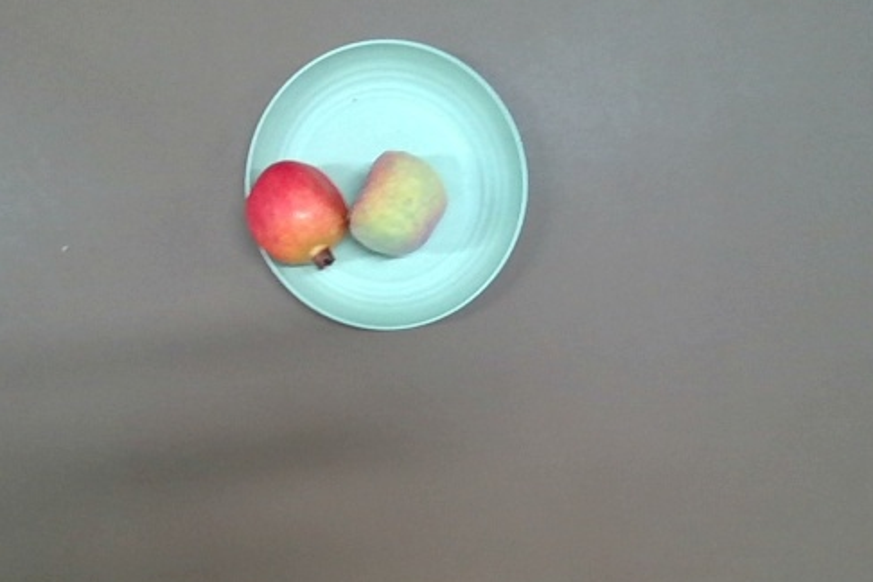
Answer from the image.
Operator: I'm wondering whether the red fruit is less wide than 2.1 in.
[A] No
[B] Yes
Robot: [A] No
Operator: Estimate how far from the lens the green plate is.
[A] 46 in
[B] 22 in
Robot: [B] 22 in
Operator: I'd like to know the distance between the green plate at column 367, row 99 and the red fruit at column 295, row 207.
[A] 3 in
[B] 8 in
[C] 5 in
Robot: [C] 5 in
